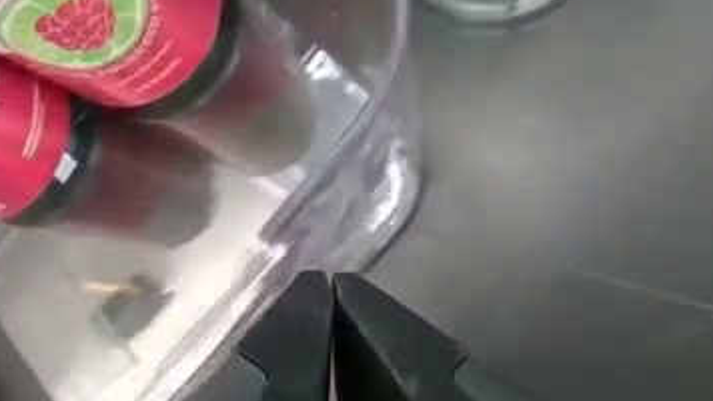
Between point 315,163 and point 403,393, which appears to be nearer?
point 403,393

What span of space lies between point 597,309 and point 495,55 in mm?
80

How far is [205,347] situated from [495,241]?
96 mm

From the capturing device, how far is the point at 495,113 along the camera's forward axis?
7.96 inches

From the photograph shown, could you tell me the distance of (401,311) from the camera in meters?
0.089

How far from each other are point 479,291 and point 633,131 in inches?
2.44

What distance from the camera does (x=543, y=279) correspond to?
191 mm

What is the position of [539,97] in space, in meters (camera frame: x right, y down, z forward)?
(0.053, -0.031, 0.200)

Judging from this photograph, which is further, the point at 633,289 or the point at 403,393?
the point at 633,289

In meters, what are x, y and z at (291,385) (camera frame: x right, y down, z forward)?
(-0.007, 0.019, 0.066)

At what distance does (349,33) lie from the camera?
0.702 feet

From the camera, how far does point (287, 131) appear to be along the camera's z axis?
21.3 centimetres

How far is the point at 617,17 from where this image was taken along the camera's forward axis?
0.651 feet

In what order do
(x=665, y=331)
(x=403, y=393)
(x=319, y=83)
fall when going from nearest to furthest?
(x=403, y=393)
(x=665, y=331)
(x=319, y=83)

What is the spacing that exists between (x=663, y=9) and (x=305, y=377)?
17.4cm

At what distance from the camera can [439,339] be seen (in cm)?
8.0

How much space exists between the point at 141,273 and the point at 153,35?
3.27 inches

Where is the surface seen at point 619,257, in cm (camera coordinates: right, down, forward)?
(7.1, 1.5, 18.8)

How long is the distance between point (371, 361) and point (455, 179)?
13.0 centimetres

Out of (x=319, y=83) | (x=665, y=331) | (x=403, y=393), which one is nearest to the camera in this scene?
(x=403, y=393)

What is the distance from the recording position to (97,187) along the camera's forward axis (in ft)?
0.740

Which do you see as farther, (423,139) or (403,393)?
(423,139)

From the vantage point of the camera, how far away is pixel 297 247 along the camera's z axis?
202mm
